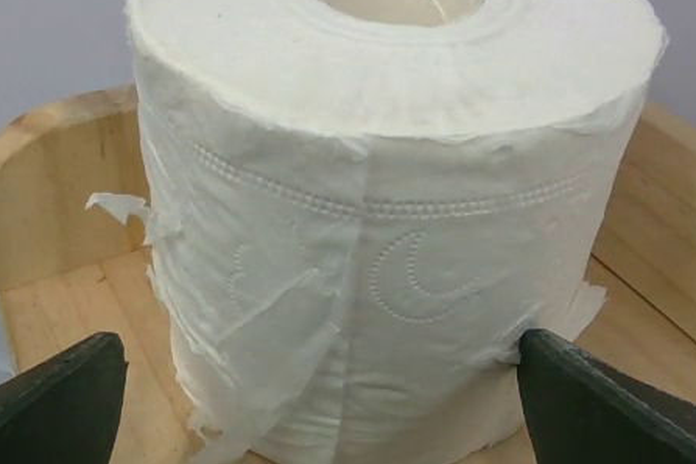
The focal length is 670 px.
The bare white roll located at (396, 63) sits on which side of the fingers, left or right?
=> Right.
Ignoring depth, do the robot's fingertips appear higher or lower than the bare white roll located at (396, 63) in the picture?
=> Lower.
